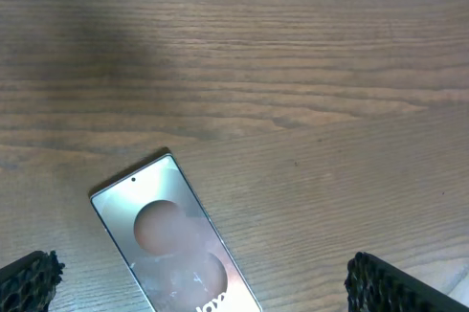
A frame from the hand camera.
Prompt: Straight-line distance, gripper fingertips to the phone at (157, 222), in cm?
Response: roughly 16.6 cm

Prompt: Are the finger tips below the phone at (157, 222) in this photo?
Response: yes

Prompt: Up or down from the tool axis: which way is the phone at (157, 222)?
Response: down

